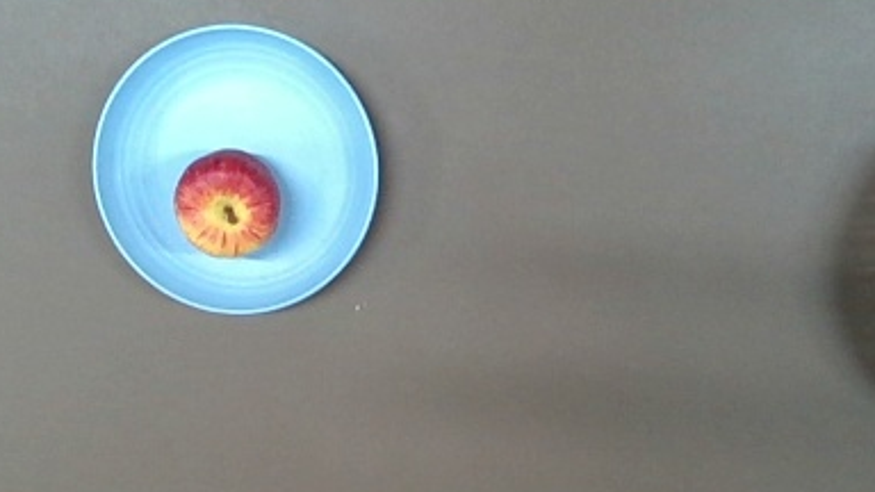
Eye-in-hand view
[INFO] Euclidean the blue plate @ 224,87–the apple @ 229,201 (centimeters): 9.4
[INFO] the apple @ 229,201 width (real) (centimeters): 6.8
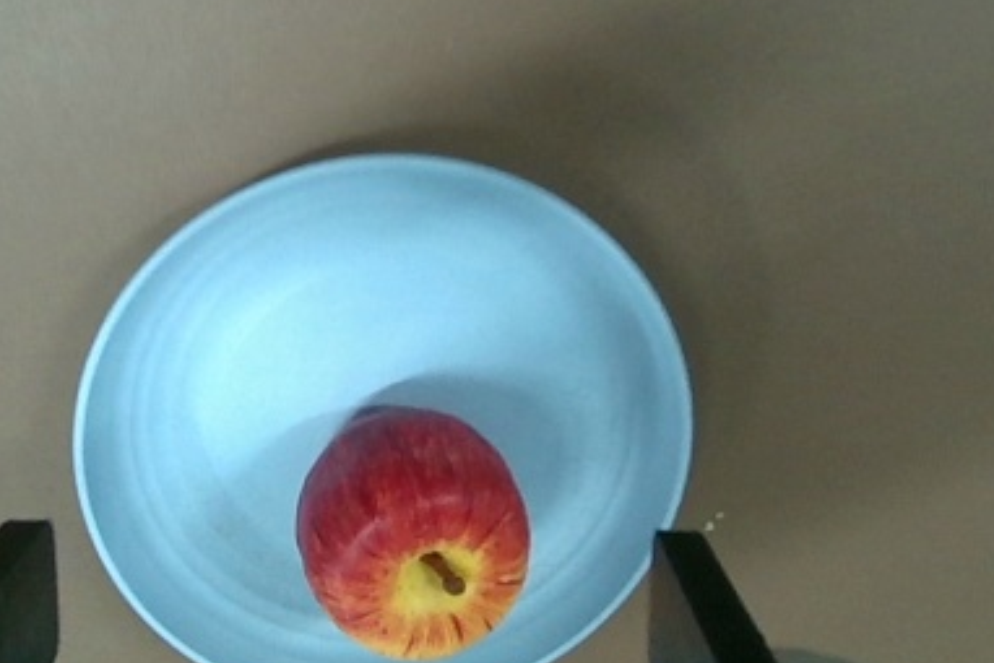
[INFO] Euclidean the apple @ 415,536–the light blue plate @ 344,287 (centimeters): 8.2
